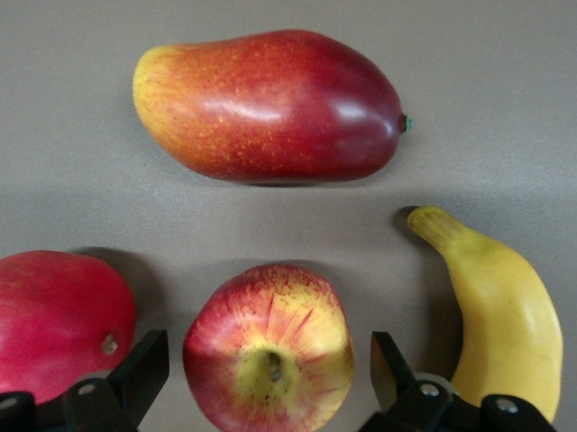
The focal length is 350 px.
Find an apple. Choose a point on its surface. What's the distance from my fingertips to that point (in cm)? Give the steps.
Where the fingertips would meet: at (269, 351), depth ~ 16.4 cm
Apple: at (267, 351), depth ~ 13.5 cm
Ahead = object depth - fingertip depth = 13.5 - 16.4 = -2.9 cm
Right of the fingertips ~ 0.1 cm
Down from the fingertips ~ -1.1 cm
Distance = sqrt(ahead**2 + right**2 + down**2) = sqrt((-2.9)**2 + 0.1**2 + (-1.1)**2) = 3.1 cm
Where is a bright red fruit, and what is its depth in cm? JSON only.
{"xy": [67, 306], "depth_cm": 14.0}
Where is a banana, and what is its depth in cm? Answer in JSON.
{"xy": [511, 353], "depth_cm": 15.6}
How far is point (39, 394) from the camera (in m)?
0.132
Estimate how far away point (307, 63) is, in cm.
13.2
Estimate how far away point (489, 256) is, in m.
0.165
